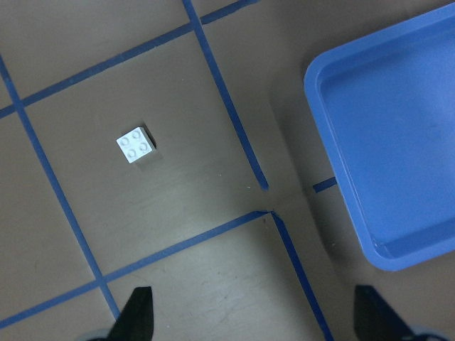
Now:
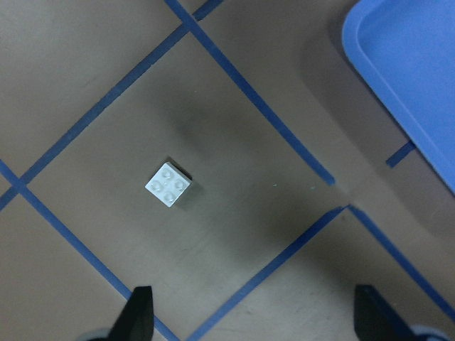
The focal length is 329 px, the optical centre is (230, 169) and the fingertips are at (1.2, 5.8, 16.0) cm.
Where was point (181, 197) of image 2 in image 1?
[142, 158]
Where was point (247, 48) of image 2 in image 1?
[233, 59]
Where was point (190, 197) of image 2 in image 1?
[150, 161]
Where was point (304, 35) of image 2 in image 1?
[281, 63]
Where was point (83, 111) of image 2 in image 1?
[89, 65]
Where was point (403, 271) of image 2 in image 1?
[297, 280]
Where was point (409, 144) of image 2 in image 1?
[333, 179]
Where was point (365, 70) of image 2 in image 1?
[315, 108]
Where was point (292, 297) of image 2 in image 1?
[202, 270]
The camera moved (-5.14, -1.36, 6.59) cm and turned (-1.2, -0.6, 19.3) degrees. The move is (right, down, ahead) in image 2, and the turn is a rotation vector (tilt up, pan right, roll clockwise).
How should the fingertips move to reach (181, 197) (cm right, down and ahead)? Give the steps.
Same point in image 1: (142, 158)
Lens distortion: small
Corrected for the turn = (142, 158) rotated by (1.2, 0.6, -19.3) degrees = (146, 180)
Disparity in x = 146 − 181 = -35 px
Pixels from centre = 146 − 230 = -84 px
Depth = (focal length × move right − pixels from centre × move ahead) ÷ disparity = (329 × (-5.14) − (-84) × 6.59) ÷ (-35) = (-1691.06 − (-553.56)) ÷ (-35) = -1137.5 ÷ (-35) = 32.5 cm
Right of the camera = (x − centre x) × depth ÷ focal length = (181 − 230) × 32.5 ÷ 329 = -4.8 cm
Down from the camera = (y − centre y) × depth ÷ focal length = (197 − 169) × 32.5 ÷ 329 = 2.8 cm
From the fingertips = (right, down, depth) − fingertips = (-4.8, 2.8, 32.5) − (1.2, 5.8, 16.0) = (-6.0, -3.0, 16.5) cm
Between the fingers? no
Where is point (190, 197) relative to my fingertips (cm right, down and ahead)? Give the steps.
Same point in image 1: (150, 161)
Lens distortion: small
Corrected for the turn = (150, 161) rotated by (1.2, 0.6, -19.3) degrees = (154, 181)
Disparity in x = 154 − 190 = -36 px
Pixels from centre = 154 − 230 = -76 px
Depth = (focal length × move right − pixels from centre × move ahead) ÷ disparity = (329 × (-5.14) − (-76) × 6.59) ÷ (-36) = (-1691.06 − (-500.84)) ÷ (-36) = -1190.22 ÷ (-36) = 33.1 cm
Right of the camera = (x − centre x) × depth ÷ focal length = (190 − 230) × 33.1 ÷ 329 = -4.0 cm
Down from the camera = (y − centre y) × depth ÷ focal length = (197 − 169) × 33.1 ÷ 329 = 2.8 cm
From the fingertips = (right, down, depth) − fingertips = (-4.0, 2.8, 33.1) − (1.2, 5.8, 16.0) = (-5.2, -3.0, 17.1) cm
Between the fingers? no
